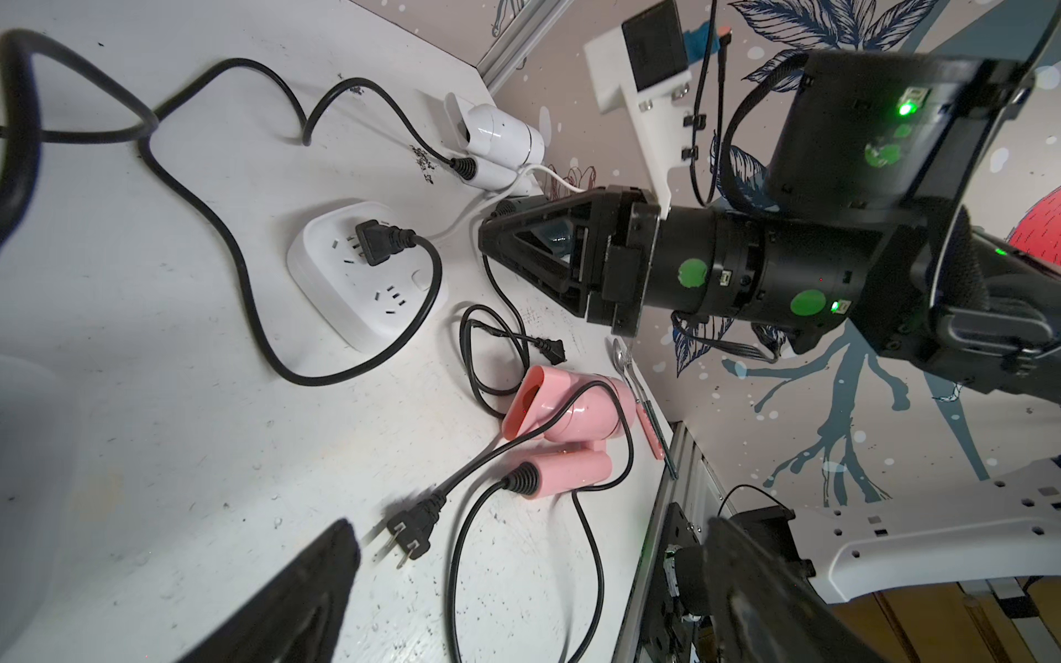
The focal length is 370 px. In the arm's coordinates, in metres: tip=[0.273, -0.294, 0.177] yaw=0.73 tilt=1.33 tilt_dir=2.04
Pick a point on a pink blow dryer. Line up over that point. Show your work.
Pink blow dryer: at (587, 424)
Going straight down, the gripper lands at: (278, 608)
Offset right in the image: about 0.198 m
Offset up in the image: about 0.149 m
Image right, in the arm's axes = (cos(yaw), sin(yaw)) = (cos(0.73), sin(0.73)) = (0.745, 0.667)
Image up, in the arm's axes = (-sin(yaw), cos(yaw)) = (-0.667, 0.745)
Move = offset right * image right + offset up * image up = 0.198 * (0.745, 0.667) + 0.149 * (-0.667, 0.745) = (0.048, 0.243) m
Goal = tip + move = (0.273, -0.294) + (0.048, 0.243) = (0.321, -0.051) m
Length of the move = sqrt(0.048^2 + 0.243^2) = 0.248 m
Lined up already (within 0.02 m)? 0.248 >= 0.02, so no
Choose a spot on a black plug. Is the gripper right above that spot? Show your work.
Black plug: at (384, 240)
Going straight down, the gripper lands at: (278, 608)
Offset right in the image: about -0.032 m, ignoring height (the point only appears right of the landing spot because of the viewpoint)
Offset up in the image: about 0.190 m
Image right, in the arm's axes = (cos(yaw), sin(yaw)) = (cos(0.73), sin(0.73)) = (0.745, 0.667)
Image up, in the arm's axes = (-sin(yaw), cos(yaw)) = (-0.667, 0.745)
Move = offset right * image right + offset up * image up = -0.032 * (0.745, 0.667) + 0.190 * (-0.667, 0.745) = (-0.151, 0.120) m
Goal = tip + move = (0.273, -0.294) + (-0.151, 0.120) = (0.122, -0.174) m
Length of the move = sqrt((-0.151)^2 + 0.120^2) = 0.193 m
Lined up (within 0.02 m)? 0.193 >= 0.02, so no
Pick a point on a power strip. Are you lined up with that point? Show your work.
Power strip: at (370, 300)
Going straight down, the gripper lands at: (278, 608)
Offset right in the image: about -0.021 m, ignoring height (the point only appears right of the landing spot because of the viewpoint)
Offset up in the image: about 0.158 m
Image right, in the arm's axes = (cos(yaw), sin(yaw)) = (cos(0.73), sin(0.73)) = (0.745, 0.667)
Image up, in the arm's axes = (-sin(yaw), cos(yaw)) = (-0.667, 0.745)
Move = offset right * image right + offset up * image up = -0.021 * (0.745, 0.667) + 0.158 * (-0.667, 0.745) = (-0.121, 0.104) m
Goal = tip + move = (0.273, -0.294) + (-0.121, 0.104) = (0.152, -0.190) m
Length of the move = sqrt((-0.121)^2 + 0.104^2) = 0.160 m
Lined up (within 0.02 m)? 0.160 >= 0.02, so no
